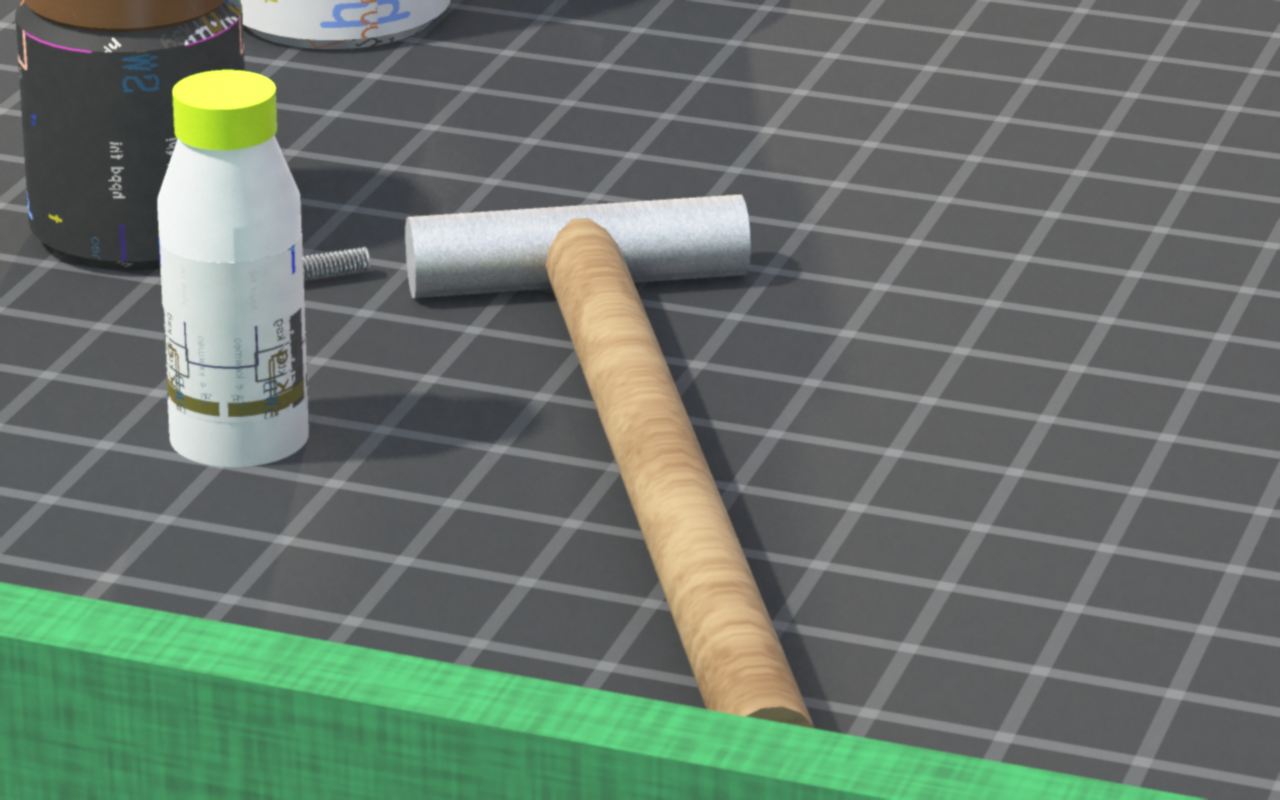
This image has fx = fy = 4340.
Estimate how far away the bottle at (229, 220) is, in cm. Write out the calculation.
Physical size ~ 12.0 cm
Edges: (223, 71), (239, 466)
Size in pixels = sqrt((239 - 223)**2 + (466 - 71)**2) = 395 px
Depth = focal length * physical size / size in pixels = 4340 * 12.0 / 395 = 131.8 cm
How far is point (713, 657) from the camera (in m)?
1.161
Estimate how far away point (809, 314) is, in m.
1.405
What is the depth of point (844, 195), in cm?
149.2
